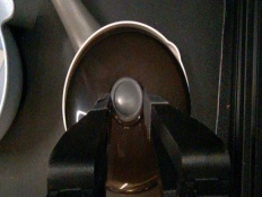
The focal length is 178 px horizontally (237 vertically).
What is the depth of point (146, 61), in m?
0.145
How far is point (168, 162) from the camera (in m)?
0.110
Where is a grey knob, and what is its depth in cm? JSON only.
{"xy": [126, 99], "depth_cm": 13.0}
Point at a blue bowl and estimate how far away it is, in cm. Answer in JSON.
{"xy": [13, 68], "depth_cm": 17.9}
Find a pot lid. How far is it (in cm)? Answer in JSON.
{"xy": [95, 71], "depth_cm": 14.7}
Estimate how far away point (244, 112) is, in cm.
19.3
